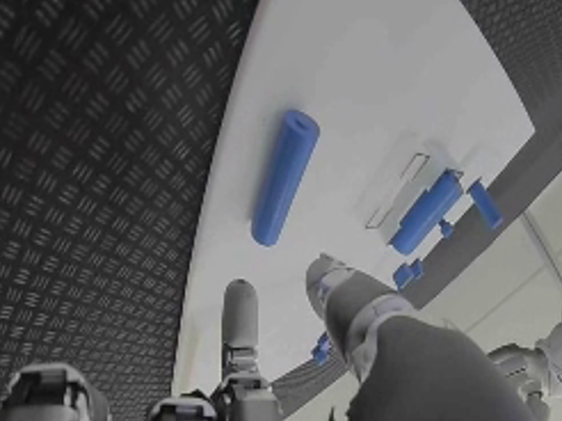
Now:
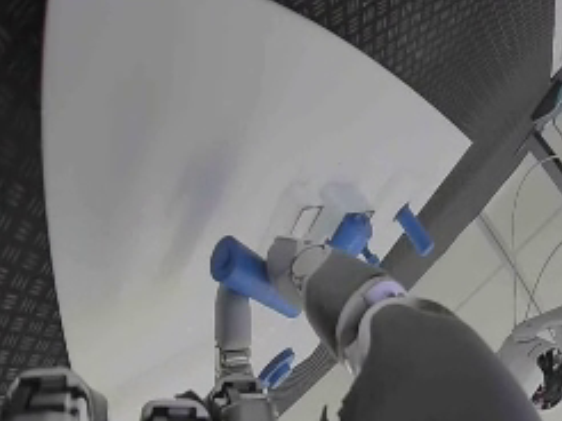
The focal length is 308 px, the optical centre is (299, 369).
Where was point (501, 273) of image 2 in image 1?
[545, 272]
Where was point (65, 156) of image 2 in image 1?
[268, 37]
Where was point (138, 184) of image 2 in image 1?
[309, 88]
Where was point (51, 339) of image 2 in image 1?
[183, 228]
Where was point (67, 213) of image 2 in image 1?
[251, 91]
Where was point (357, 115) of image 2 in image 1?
[461, 82]
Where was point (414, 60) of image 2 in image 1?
[506, 43]
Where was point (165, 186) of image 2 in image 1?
[326, 99]
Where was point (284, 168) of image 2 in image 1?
[404, 114]
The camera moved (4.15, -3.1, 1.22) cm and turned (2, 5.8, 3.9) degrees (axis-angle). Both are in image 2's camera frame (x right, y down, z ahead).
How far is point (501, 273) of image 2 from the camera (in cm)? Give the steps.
Same point in image 1: (545, 272)
Lens distortion: too large to triangulate
Depth ≈ 132.6 cm
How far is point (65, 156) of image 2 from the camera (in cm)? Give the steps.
Same point in image 1: (268, 37)
Lens distortion: too large to triangulate
Depth ≈ 6.2 cm
